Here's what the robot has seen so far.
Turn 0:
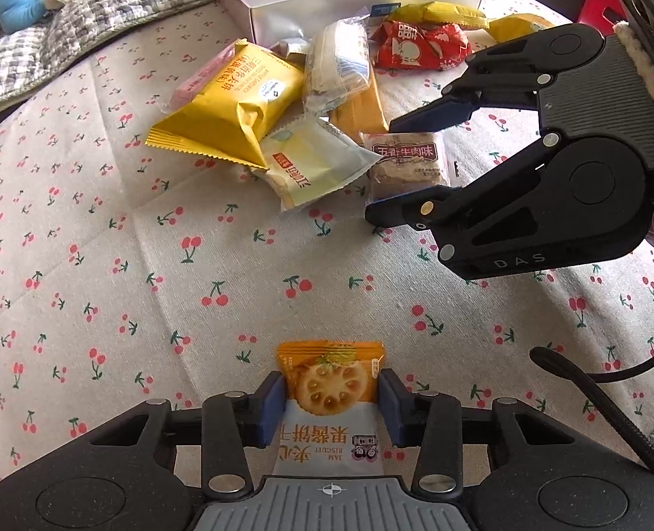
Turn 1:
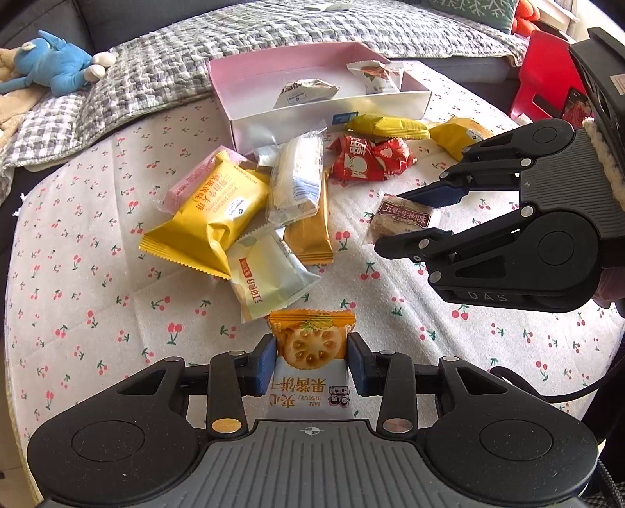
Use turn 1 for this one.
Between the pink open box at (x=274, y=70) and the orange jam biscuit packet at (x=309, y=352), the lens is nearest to the orange jam biscuit packet.
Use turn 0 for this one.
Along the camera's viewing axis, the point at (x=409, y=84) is 0.241 m out.
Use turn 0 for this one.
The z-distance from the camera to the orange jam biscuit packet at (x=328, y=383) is 0.142 m.
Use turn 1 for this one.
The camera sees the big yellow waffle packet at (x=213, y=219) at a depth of 0.196 m.
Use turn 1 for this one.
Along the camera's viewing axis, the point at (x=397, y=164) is 0.239 m out.
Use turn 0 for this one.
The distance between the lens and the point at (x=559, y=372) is 0.154 m.
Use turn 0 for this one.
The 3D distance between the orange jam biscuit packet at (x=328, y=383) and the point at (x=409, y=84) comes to 0.219 m.
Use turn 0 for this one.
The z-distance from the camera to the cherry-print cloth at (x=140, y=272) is 0.191 m.
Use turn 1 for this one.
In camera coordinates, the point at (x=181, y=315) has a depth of 0.208 m.
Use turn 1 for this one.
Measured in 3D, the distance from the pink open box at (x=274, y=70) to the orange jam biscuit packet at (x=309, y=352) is 0.431 m.
